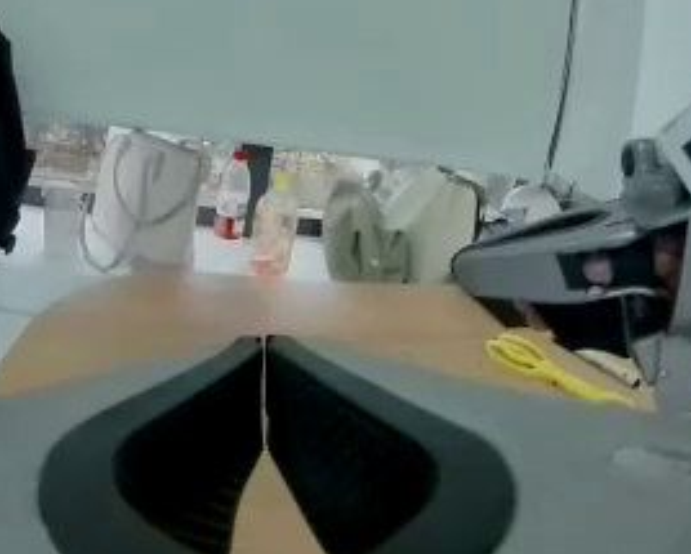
As for the spot at (x=241, y=199) and the spot at (x=442, y=106), the farther away is the spot at (x=442, y=106).
In camera coordinates, the spot at (x=555, y=253) has a depth of 192mm.
The spot at (x=241, y=199) and the spot at (x=452, y=127) are 597mm apart.
Relative to the camera, the spot at (x=372, y=143) sits at a depth of 922mm.
The photo places the spot at (x=452, y=127) at a depth of 992mm.
The range from the camera to the spot at (x=462, y=27) is 876mm.
